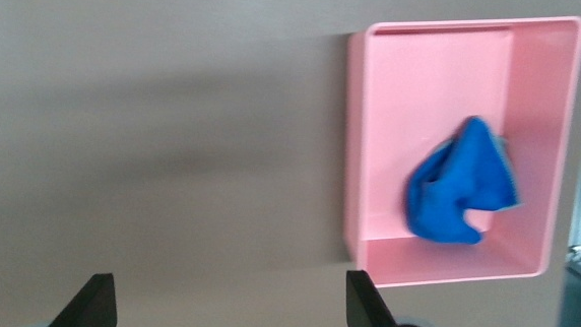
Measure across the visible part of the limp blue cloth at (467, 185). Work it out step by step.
True size ≈ 16.3 cm
Edge pixels: (417, 235), (503, 151)
Size in the image = √((503 - 417)² + (235 - 151)²) = 120 px
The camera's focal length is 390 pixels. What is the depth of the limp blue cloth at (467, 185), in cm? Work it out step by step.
Distance = focal length · true size / size in the image = 390 · 16.3 / 120 = 53.0 cm
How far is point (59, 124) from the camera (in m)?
0.518
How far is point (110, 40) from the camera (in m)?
0.496
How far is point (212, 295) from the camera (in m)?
0.596
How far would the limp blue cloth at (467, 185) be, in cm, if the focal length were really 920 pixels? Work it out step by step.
Distance = focal length · true size / size in the image = 920 · 16.3 / 120 = 125.0 cm
